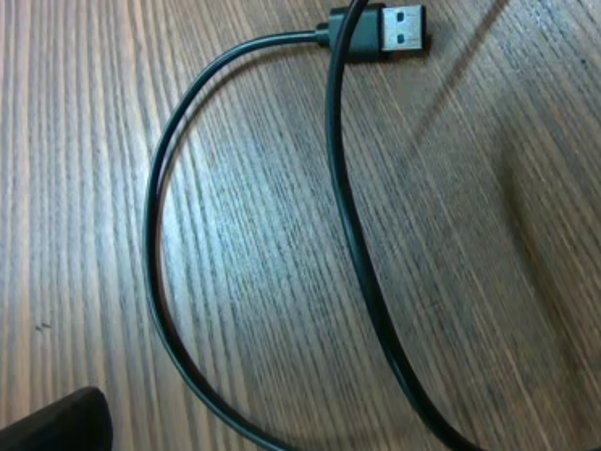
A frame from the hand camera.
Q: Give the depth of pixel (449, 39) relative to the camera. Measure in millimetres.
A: 146 millimetres
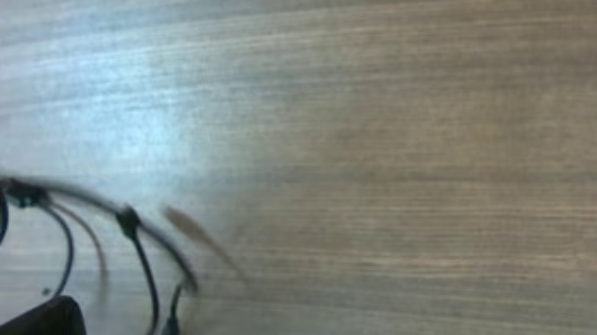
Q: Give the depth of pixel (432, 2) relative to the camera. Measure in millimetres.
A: 299 millimetres
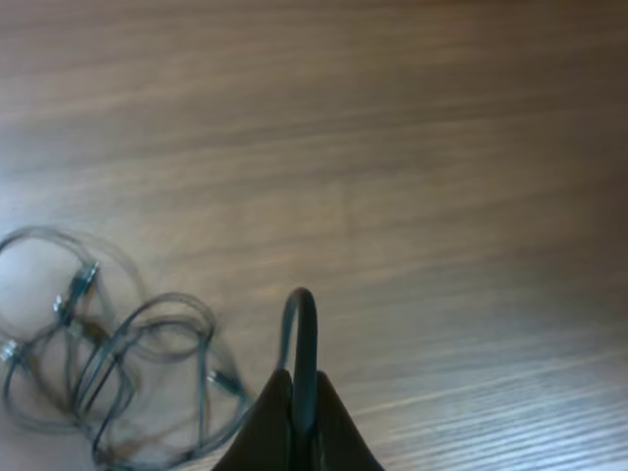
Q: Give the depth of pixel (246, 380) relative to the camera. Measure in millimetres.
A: 394 millimetres
